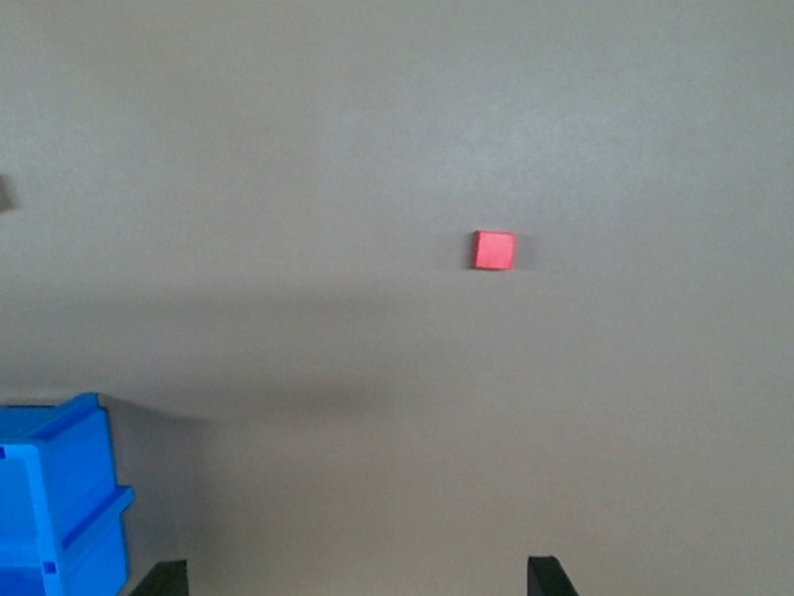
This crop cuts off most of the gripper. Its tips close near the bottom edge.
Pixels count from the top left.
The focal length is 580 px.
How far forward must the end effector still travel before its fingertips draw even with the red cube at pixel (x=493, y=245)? About 417 millimetres
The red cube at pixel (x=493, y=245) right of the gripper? Yes
